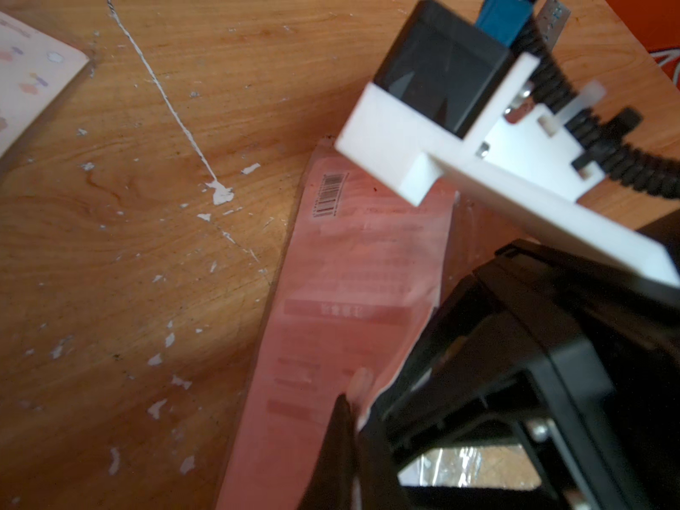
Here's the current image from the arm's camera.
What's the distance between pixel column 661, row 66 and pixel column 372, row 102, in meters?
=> Around 0.566 m, point to point.
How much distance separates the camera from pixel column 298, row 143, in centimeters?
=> Depth: 16.9 cm.
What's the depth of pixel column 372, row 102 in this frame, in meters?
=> Maybe 0.085 m.
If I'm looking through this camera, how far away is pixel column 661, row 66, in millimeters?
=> That's 373 mm.
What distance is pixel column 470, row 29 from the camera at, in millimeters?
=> Its depth is about 75 mm.
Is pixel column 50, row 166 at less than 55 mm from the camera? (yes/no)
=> no
